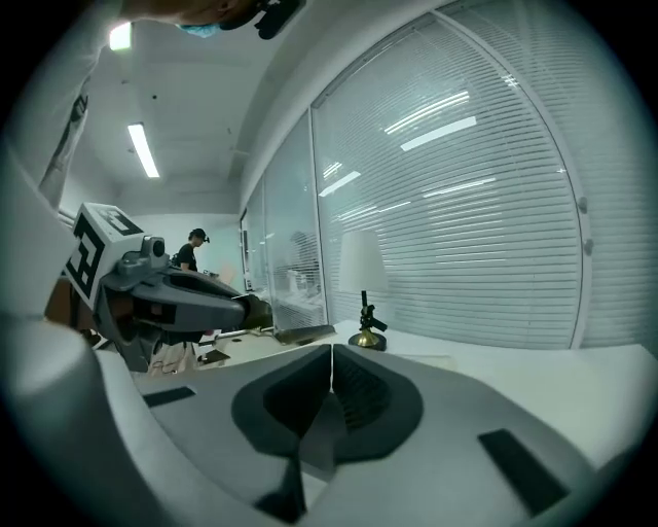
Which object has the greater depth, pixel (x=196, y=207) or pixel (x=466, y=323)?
pixel (x=196, y=207)
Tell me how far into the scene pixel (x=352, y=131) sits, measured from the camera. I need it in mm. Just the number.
678
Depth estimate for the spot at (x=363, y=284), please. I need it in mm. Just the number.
420
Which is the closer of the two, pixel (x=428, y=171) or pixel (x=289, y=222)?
pixel (x=428, y=171)
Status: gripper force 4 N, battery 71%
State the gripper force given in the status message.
4 N
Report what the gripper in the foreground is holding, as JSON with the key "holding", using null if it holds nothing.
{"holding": null}
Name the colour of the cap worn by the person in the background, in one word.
Black
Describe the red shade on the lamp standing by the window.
The lamp's shade is white, not red.
